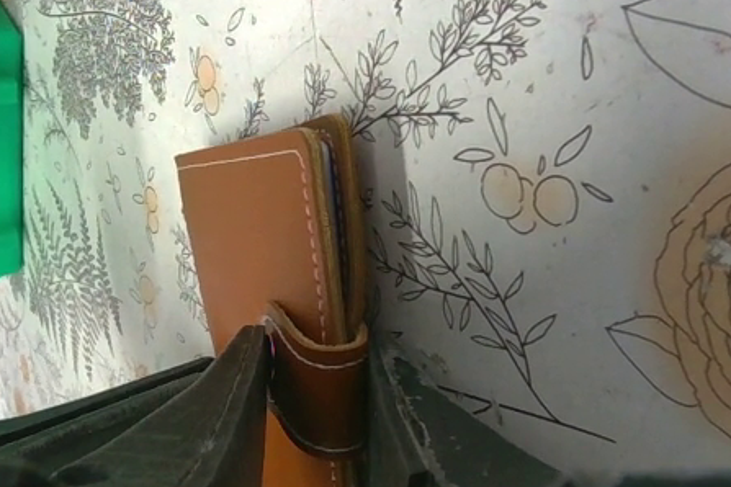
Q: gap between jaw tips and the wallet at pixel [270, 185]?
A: 1.4 inches
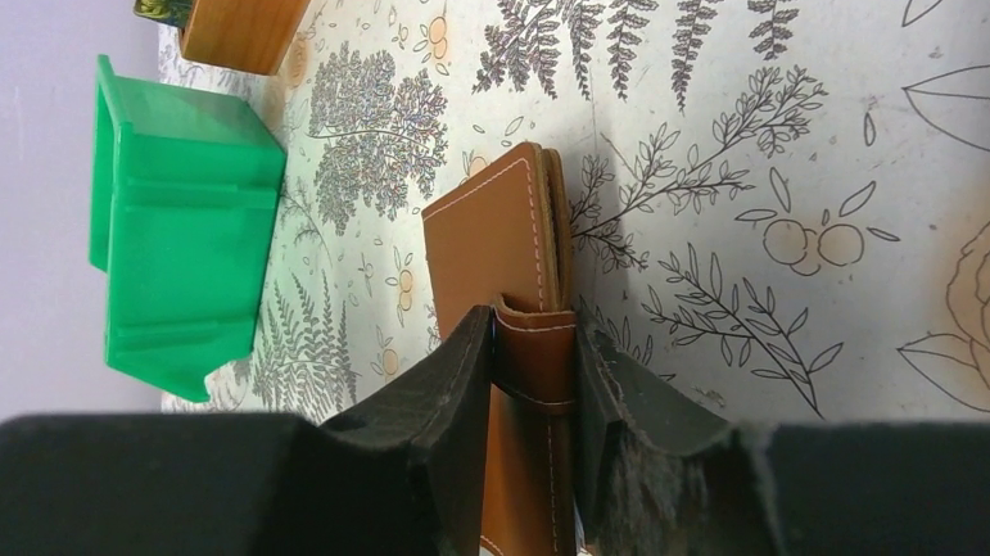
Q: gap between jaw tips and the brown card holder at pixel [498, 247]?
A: 0.9 inches
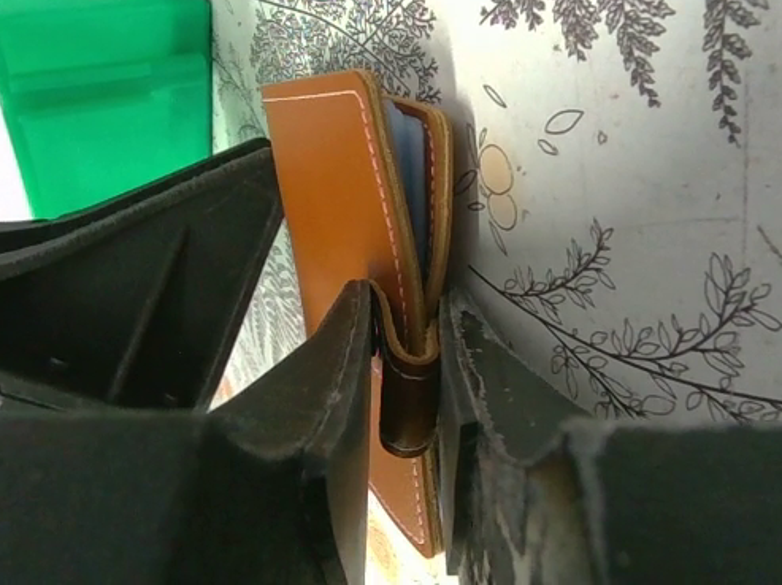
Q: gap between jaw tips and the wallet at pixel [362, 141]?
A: 1.4 inches
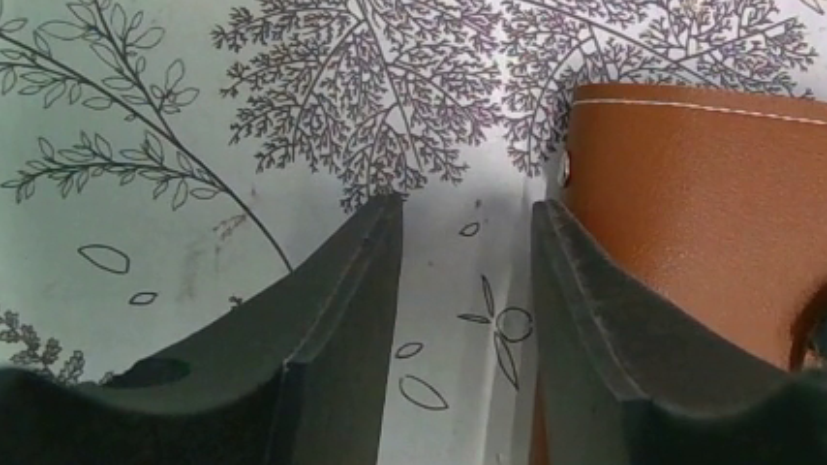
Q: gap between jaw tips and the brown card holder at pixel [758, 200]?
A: 2.1 inches
